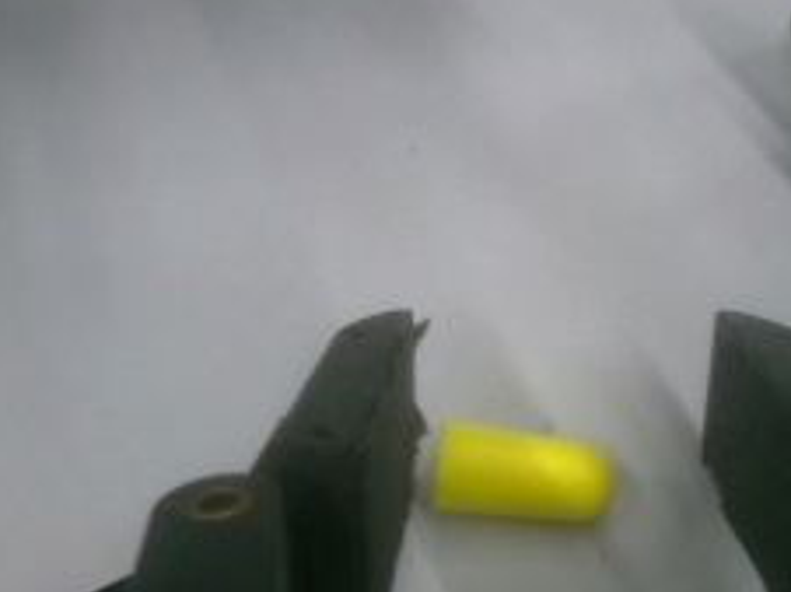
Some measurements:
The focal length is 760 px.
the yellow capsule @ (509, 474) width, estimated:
0.011 m
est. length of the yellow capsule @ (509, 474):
0.024 m
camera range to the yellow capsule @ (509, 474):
0.102 m
